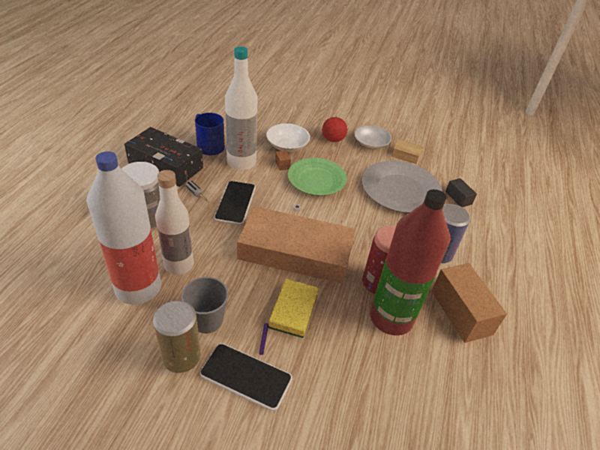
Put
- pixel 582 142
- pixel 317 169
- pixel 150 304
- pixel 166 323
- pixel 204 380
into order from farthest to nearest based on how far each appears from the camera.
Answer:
1. pixel 582 142
2. pixel 317 169
3. pixel 150 304
4. pixel 204 380
5. pixel 166 323

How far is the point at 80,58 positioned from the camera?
1.577 meters

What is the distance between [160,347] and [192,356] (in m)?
0.055

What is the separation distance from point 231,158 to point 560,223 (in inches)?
32.65

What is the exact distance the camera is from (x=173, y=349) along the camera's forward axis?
0.758 meters

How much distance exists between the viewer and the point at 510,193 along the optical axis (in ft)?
4.074

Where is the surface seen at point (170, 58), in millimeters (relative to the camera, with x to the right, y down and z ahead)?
(-439, -564, 1624)

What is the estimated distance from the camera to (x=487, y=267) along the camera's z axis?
41.25 inches

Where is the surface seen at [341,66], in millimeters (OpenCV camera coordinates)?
(147, -559, 1687)

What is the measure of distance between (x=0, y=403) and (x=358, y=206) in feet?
2.634

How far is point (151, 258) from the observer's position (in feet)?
2.827

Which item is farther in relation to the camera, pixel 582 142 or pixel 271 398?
pixel 582 142

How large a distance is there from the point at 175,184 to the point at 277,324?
31.1cm

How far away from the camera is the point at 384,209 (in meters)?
1.158

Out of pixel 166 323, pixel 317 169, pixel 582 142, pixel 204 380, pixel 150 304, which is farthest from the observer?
pixel 582 142

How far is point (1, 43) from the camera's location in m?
1.608

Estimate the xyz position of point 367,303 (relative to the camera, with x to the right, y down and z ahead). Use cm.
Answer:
(13.3, 15.6, 95.1)

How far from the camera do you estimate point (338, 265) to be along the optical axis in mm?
947

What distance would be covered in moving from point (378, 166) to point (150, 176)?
58.5 centimetres

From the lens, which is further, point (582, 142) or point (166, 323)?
point (582, 142)

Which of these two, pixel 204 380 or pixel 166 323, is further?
pixel 204 380

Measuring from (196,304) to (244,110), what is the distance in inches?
18.43

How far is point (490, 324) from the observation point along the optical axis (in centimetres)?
88.0
